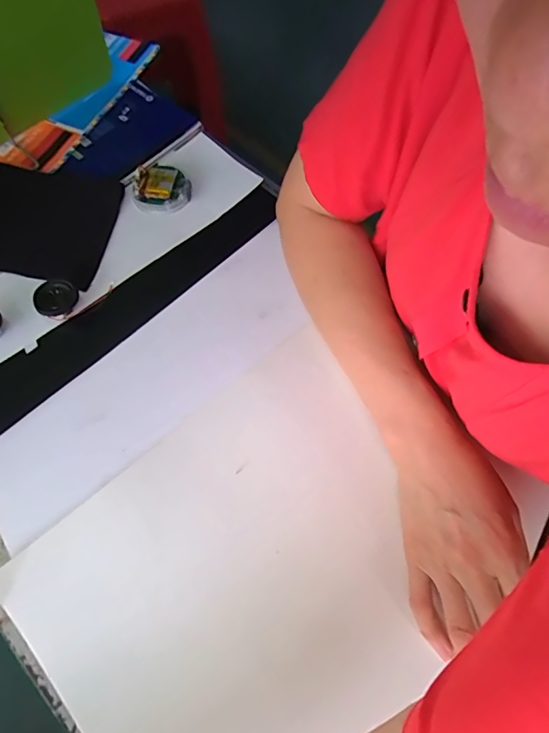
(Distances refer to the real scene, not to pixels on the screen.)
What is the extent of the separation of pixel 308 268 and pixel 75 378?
21.8cm

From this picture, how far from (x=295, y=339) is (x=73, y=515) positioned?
22.9cm

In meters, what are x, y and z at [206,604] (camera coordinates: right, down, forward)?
(-0.050, 0.173, 0.309)

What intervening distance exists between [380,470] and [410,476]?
1.54 inches

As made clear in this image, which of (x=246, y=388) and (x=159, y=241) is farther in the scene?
(x=159, y=241)

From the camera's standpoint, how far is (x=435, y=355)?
0.295m

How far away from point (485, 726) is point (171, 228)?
1.380 ft

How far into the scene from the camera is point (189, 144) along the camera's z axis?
48.0 cm

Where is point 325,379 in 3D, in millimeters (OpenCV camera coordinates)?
(46, 11, 383)

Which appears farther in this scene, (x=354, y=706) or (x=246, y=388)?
(x=246, y=388)

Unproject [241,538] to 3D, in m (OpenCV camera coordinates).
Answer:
(-0.026, 0.134, 0.331)

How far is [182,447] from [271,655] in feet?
0.527

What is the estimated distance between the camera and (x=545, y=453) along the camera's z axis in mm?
224

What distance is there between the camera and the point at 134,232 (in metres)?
0.421

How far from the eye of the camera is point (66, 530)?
31.1cm

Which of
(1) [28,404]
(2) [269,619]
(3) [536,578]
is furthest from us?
(1) [28,404]

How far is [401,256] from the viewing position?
28.8cm

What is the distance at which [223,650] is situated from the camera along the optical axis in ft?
0.961

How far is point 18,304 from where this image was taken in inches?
15.44

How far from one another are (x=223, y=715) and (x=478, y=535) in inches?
7.90

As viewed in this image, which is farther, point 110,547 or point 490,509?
point 110,547

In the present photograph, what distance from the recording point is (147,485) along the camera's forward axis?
33.4cm

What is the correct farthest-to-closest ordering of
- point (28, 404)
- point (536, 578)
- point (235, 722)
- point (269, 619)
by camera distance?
point (28, 404) → point (269, 619) → point (235, 722) → point (536, 578)
